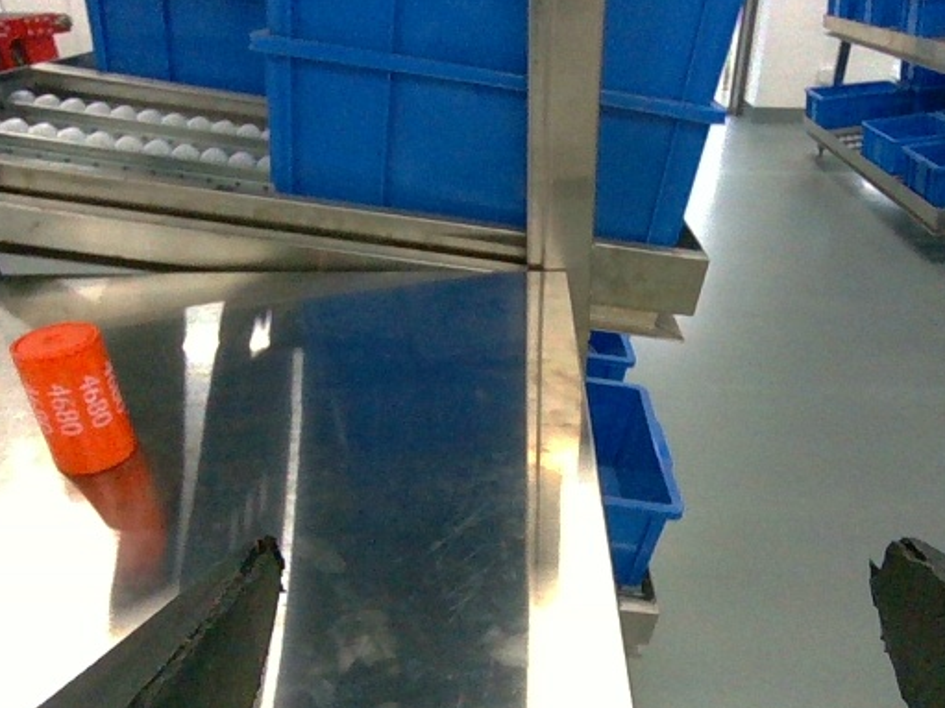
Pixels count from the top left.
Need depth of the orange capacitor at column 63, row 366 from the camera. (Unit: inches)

16.7

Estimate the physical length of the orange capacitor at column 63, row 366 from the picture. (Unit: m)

0.092

